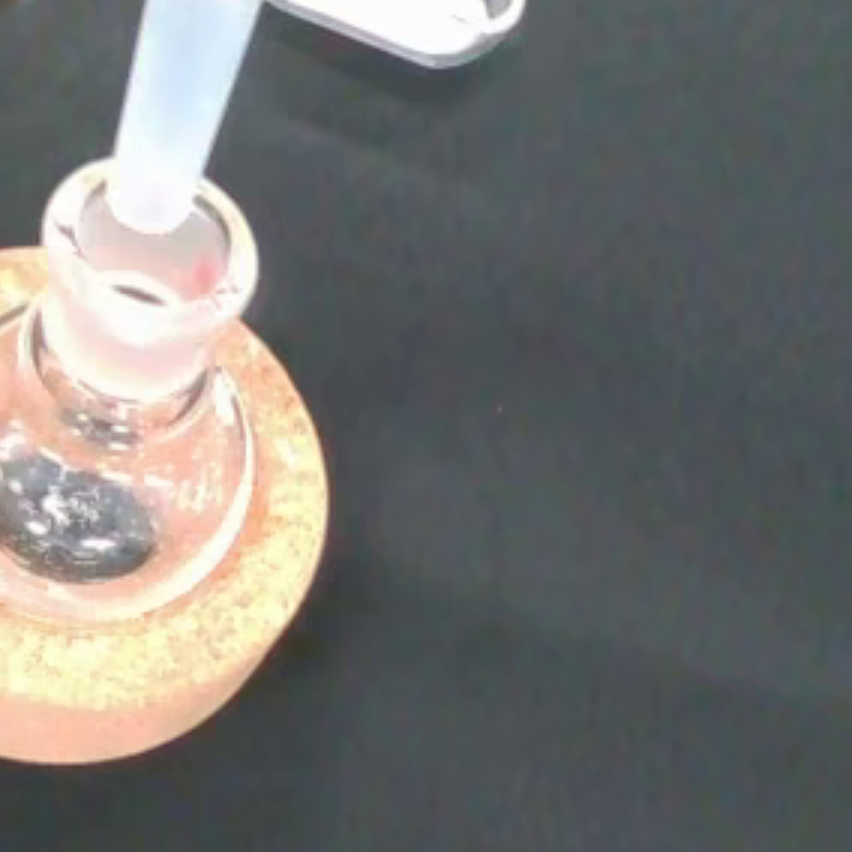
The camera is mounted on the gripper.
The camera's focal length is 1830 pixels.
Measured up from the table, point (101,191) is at 90 millimeters.
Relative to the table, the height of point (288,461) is 28 millimeters.
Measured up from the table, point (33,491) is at 38 millimeters.
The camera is 293 millimeters above the table.
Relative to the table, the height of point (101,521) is 37 millimeters.
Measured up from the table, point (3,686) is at 26 millimeters.
